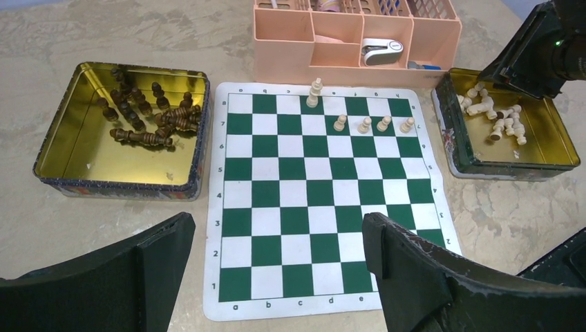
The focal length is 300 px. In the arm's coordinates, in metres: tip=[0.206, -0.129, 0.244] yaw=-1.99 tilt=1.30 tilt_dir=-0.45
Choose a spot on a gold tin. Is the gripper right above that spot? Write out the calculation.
Gold tin: at (92, 166)
Where the gripper would land: (269, 277)
Error right in the picture ≈ -0.235 m
Error up in the picture ≈ 0.130 m
Picture right, in the arm's axes = (cos(yaw), sin(yaw)) = (cos(-1.99), sin(-1.99)) = (-0.407, -0.913)
Picture up, in the arm's axes = (-sin(yaw), cos(yaw)) = (0.913, -0.407)
Move = error right × picture right + error up × picture up = -0.235 × (-0.407, -0.913) + 0.130 × (0.913, -0.407) = (0.214, 0.162) m
Target = tip + move = (0.206, -0.129) + (0.214, 0.162) = (0.420, 0.033) m
Length of the move = √(0.214² + 0.162²) = 0.268 m
Lined up (within 0.02 m)? 0.268 ≥ 0.02, so no
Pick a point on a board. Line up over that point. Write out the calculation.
Board: at (302, 176)
Where the gripper would land: (269, 277)
Error right in the picture ≈ 0.039 m
Error up in the picture ≈ 0.133 m
Picture right, in the arm's axes = (cos(yaw), sin(yaw)) = (cos(-1.99), sin(-1.99)) = (-0.407, -0.913)
Picture up, in the arm's axes = (-sin(yaw), cos(yaw)) = (0.913, -0.407)
Move = error right × picture right + error up × picture up = 0.039 × (-0.407, -0.913) + 0.133 × (0.913, -0.407) = (0.106, -0.090) m
Target = tip + move = (0.206, -0.129) + (0.106, -0.090) = (0.312, -0.219) m
Length of the move = √(0.106² + (-0.090)²) = 0.139 m
Already lined up (within 0.02 m)? 0.139 ≥ 0.02, so no
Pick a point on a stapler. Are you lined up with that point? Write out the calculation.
Stapler: at (381, 50)
Where the gripper would land: (269, 277)
Error right in the picture ≈ 0.161 m
Error up in the picture ≈ 0.333 m
Picture right, in the arm's axes = (cos(yaw), sin(yaw)) = (cos(-1.99), sin(-1.99)) = (-0.407, -0.913)
Picture up, in the arm's axes = (-sin(yaw), cos(yaw)) = (0.913, -0.407)
Move = error right × picture right + error up × picture up = 0.161 × (-0.407, -0.913) + 0.333 × (0.913, -0.407) = (0.239, -0.283) m
Target = tip + move = (0.206, -0.129) + (0.239, -0.283) = (0.445, -0.412) m
Length of the move = √(0.239² + (-0.283)²) = 0.370 m
Lined up (within 0.02 m)? 0.370 ≥ 0.02, so no
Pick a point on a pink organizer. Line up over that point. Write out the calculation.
Pink organizer: at (296, 59)
Where the gripper would land: (269, 277)
Error right in the picture ≈ 0.025 m
Error up in the picture ≈ 0.293 m
Picture right, in the arm's axes = (cos(yaw), sin(yaw)) = (cos(-1.99), sin(-1.99)) = (-0.407, -0.913)
Picture up, in the arm's axes = (-sin(yaw), cos(yaw)) = (0.913, -0.407)
Move = error right × picture right + error up × picture up = 0.025 × (-0.407, -0.913) + 0.293 × (0.913, -0.407) = (0.257, -0.142) m
Target = tip + move = (0.206, -0.129) + (0.257, -0.142) = (0.463, -0.271) m
Length of the move = √(0.257² + (-0.142)²) = 0.294 m
Already lined up (within 0.02 m)? 0.294 ≥ 0.02, so no
